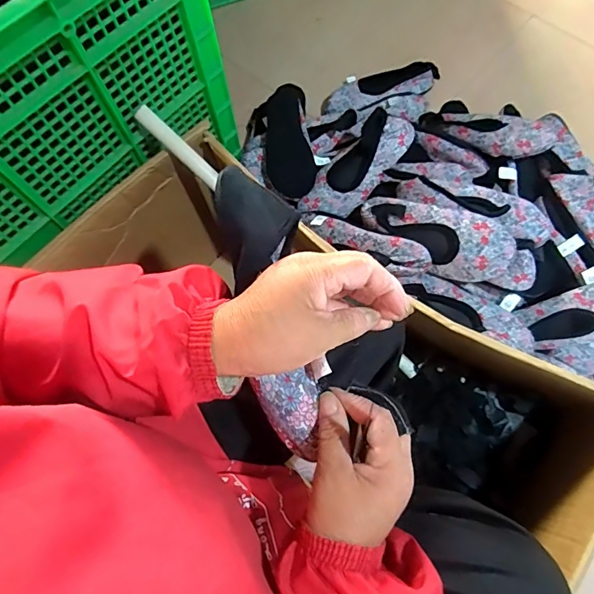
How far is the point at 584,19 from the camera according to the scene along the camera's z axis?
1.16m

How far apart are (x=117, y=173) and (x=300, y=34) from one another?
2.237 ft

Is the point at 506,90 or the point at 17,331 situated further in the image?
the point at 506,90

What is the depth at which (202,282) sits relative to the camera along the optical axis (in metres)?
0.33

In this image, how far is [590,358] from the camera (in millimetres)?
778

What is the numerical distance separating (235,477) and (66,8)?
0.51m

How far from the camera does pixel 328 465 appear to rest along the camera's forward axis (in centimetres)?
30.4

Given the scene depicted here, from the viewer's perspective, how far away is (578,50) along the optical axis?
109.8 centimetres

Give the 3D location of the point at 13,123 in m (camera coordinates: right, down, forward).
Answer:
(-0.326, -0.199, 0.541)

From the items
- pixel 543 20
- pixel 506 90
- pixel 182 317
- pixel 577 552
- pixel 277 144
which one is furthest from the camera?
pixel 543 20

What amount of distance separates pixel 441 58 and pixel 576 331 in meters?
0.71

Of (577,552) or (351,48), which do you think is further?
(351,48)

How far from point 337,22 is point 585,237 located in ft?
2.52

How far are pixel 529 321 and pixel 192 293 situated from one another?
0.67 meters

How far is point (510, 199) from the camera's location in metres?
0.78

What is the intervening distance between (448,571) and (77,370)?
0.38m

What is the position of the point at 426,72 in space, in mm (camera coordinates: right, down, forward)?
(298, -513, 1052)

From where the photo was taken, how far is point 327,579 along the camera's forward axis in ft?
0.94

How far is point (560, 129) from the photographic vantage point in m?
0.88

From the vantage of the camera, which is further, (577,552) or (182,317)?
(577,552)

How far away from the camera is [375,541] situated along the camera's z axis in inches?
11.59

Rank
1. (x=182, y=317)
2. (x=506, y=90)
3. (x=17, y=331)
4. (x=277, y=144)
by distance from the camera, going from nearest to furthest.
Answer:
(x=182, y=317) < (x=17, y=331) < (x=277, y=144) < (x=506, y=90)

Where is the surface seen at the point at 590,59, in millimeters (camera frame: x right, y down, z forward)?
(706, -569, 1088)
